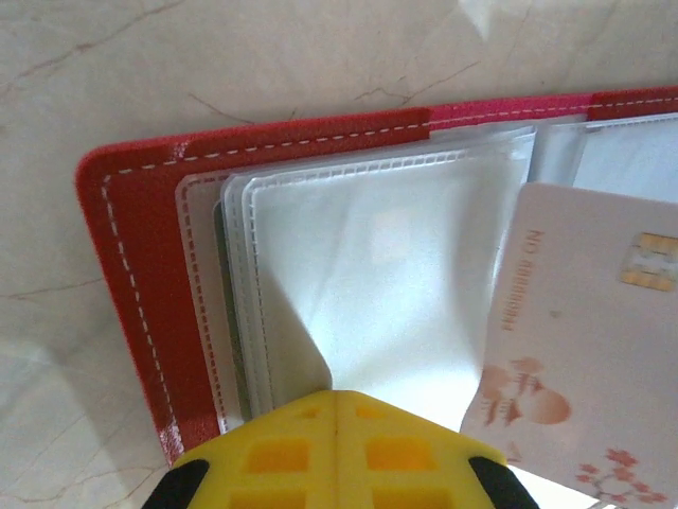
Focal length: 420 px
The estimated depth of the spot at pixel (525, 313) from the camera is 94 millimeters.
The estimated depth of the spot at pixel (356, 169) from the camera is 72 millimeters.
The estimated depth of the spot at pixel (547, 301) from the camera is 91 millimeters.
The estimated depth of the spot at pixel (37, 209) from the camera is 63 millimeters.
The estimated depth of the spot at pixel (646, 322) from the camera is 82 millimeters.
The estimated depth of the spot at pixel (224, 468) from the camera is 61 millimeters.
